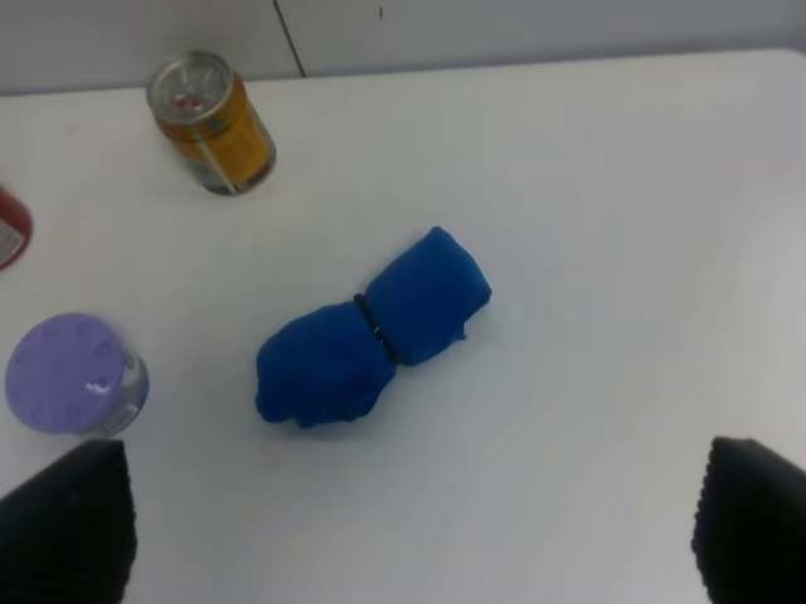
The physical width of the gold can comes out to 2.3 inches.
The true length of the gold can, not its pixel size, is 4.0 inches.
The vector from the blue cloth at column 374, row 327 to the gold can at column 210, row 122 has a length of 6.7 inches.
